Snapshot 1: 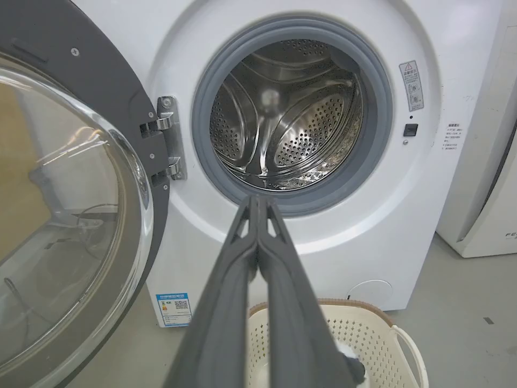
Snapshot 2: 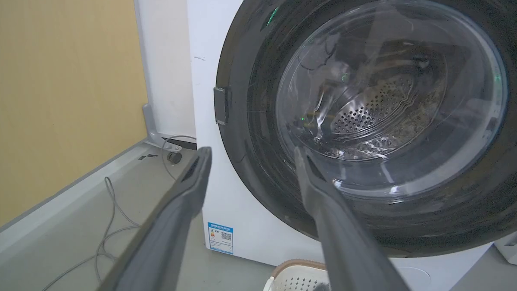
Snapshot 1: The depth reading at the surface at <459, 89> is 40.1 centimetres.
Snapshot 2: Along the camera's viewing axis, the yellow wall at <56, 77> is 62.0 centimetres out.
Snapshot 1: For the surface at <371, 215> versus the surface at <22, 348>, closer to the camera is the surface at <22, 348>.
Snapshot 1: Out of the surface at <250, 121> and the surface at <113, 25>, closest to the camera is the surface at <113, 25>.
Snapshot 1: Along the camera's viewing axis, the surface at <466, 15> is 35.1 centimetres out.
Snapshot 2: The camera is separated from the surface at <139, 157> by 105.1 centimetres.
